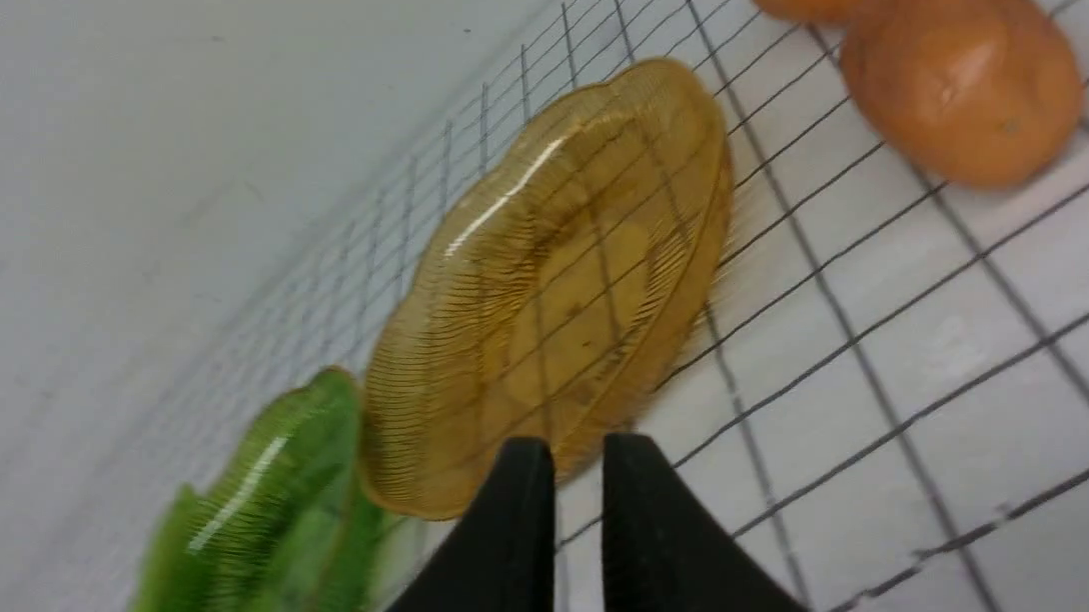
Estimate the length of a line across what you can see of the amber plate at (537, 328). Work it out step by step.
True span ≈ 23.5 cm
Edges: (432, 518), (681, 65)
Span in pixels = √((681 - 432)² + (518 - 65)²) = 517 px
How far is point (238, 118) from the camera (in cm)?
82.6
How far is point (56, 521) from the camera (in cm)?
109.8
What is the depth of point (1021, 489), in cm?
23.3
